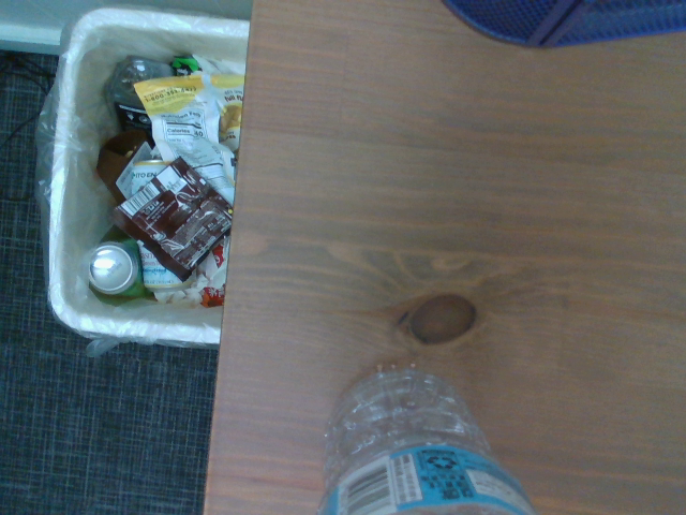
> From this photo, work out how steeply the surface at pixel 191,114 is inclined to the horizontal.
35 deg.
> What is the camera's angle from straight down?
4 deg.
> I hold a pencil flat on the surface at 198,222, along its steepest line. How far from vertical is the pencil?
74 deg.
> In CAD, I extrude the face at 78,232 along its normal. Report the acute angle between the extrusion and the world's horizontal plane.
10 deg.
